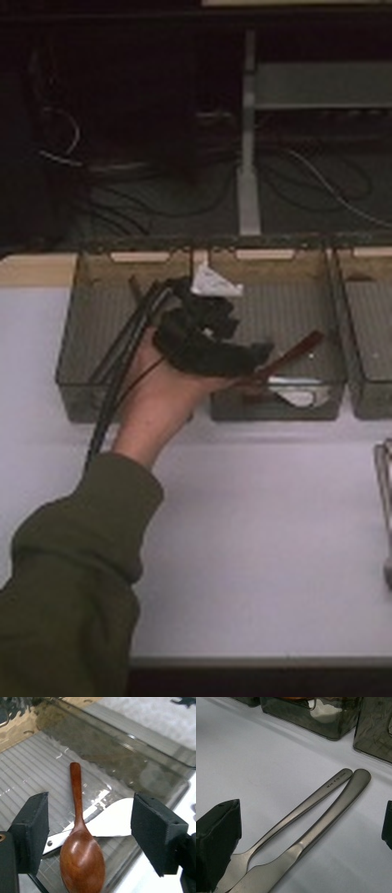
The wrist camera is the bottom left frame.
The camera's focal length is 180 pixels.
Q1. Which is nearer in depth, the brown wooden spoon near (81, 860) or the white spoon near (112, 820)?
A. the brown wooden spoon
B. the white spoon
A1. A

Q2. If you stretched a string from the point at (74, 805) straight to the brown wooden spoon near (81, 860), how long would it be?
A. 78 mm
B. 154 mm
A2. A

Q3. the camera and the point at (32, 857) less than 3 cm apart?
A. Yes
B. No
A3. B

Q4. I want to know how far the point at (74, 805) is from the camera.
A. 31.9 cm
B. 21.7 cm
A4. B

